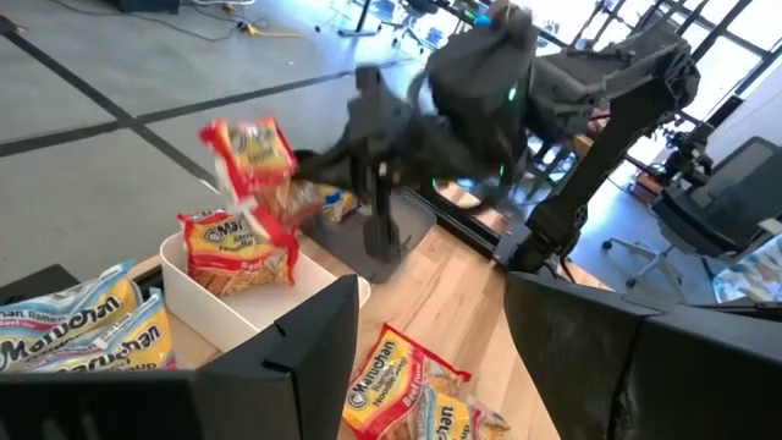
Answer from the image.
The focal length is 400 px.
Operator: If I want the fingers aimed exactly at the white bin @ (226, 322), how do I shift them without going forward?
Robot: left: 17.5 cm, then down: 16.6 cm
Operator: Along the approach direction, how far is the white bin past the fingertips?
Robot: about 23.1 cm
